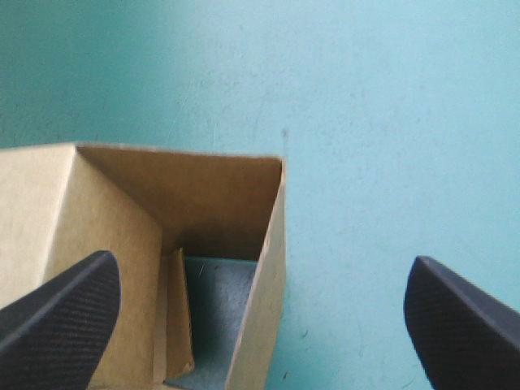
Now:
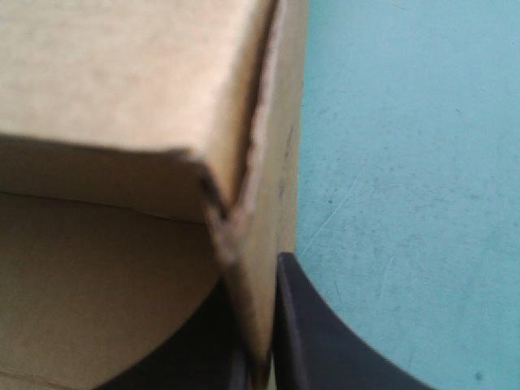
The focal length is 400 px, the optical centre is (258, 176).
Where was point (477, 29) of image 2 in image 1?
out of view
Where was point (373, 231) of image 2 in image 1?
[209, 104]
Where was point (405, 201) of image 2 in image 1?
[223, 82]
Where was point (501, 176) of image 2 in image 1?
[272, 53]
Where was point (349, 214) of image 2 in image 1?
[194, 99]
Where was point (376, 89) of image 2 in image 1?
[194, 20]
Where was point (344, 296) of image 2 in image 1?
[200, 141]
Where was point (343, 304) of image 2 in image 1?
[200, 145]
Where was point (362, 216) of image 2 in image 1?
[202, 98]
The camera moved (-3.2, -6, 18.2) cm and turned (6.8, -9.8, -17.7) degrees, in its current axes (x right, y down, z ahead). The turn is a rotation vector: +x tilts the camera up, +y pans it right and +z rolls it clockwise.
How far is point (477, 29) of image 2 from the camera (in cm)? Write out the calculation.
In image 1: out of view, so can't triangulate
Estimated depth ≈ 32.4 cm
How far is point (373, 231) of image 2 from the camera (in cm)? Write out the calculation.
In image 1: (209, 104)
Lens distortion: small
With the camera's turn undone = (209, 104) rotated by (-6.8, 9.8, 17.7) degrees = (293, 151)
Shift in x = 293 - 373 = -80 px
Pixels from centre = 293 - 258 = 35 px
Depth = (focal length × move right - pixels from centre × move ahead) / shift = (400 × (-3.2) - 35 × 18.2) / (-80) = (-1280 - 637) / (-80) = -1917 / (-80) = 24.0 cm
